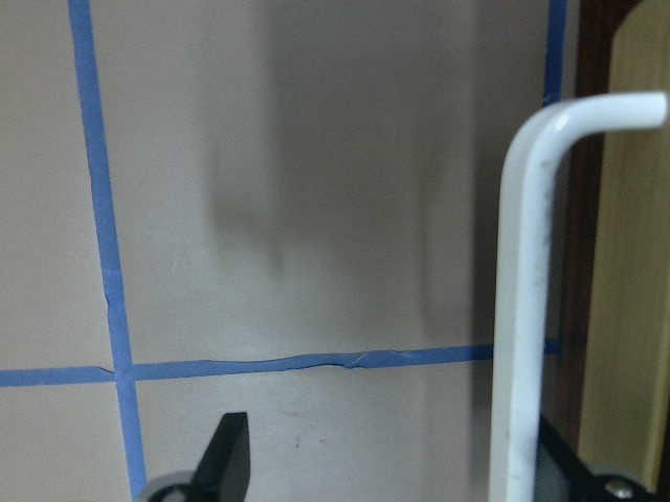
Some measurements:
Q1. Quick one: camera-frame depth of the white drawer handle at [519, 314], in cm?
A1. 14.2 cm

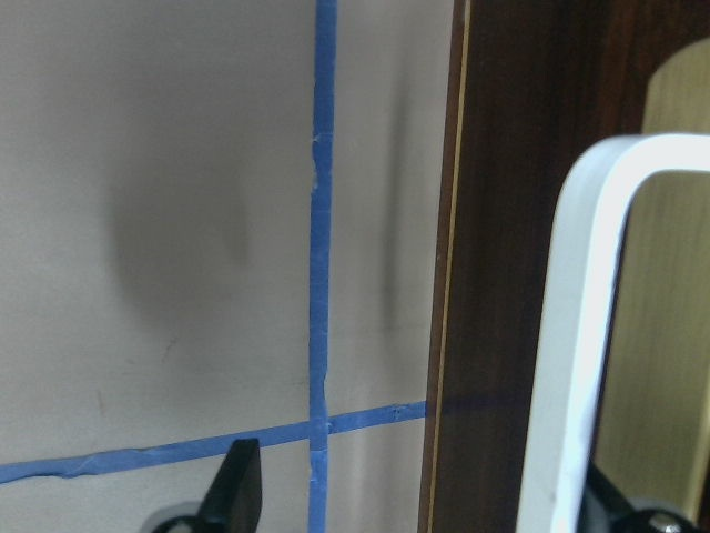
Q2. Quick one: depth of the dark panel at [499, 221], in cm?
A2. 22.6 cm

